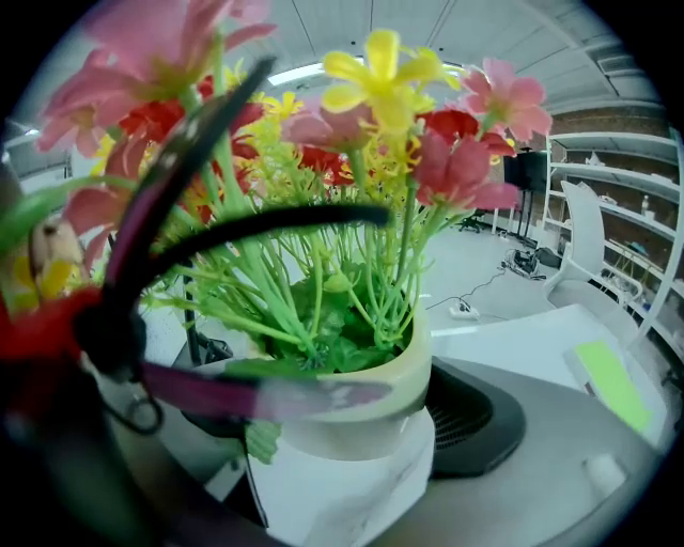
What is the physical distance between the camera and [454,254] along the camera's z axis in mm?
1786

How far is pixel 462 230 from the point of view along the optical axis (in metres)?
2.922

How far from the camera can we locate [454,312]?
874 mm

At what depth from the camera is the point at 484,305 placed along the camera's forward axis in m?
0.932

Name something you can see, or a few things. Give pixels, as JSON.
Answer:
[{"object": "flower pot", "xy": [418, 365]}]

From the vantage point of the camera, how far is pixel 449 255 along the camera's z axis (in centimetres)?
177.2

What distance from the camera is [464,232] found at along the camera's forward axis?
2.745 meters

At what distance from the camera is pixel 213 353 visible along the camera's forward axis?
287 mm

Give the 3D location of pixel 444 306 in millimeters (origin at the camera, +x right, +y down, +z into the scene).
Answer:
(698, 183, 995)

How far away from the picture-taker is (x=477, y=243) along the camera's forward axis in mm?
2147
